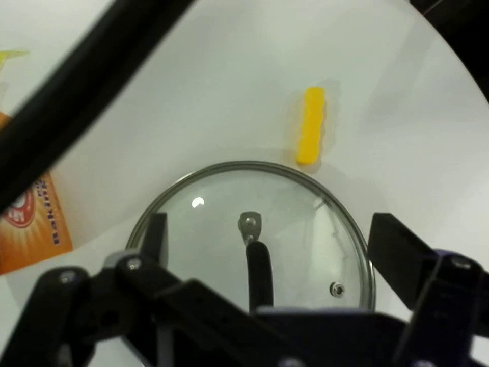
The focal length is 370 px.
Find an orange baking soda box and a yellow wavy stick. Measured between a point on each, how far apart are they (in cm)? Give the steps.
Orange baking soda box: at (31, 224), depth: about 20.4 cm
Yellow wavy stick: at (311, 128), depth: about 25.9 cm
Gap in the image plane: about 18.0 cm
Depth gap = 25.9 - 20.4 = 5.5 cm
Total distance = sqrt(gap in the image plane^2 + depth gap^2) = sqrt(18.0^2 + 5.5^2) = 18.8 cm
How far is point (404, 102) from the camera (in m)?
0.268
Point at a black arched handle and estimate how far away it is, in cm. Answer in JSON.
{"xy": [259, 273], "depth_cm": 19.7}
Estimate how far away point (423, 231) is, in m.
0.262
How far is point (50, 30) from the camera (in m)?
0.269
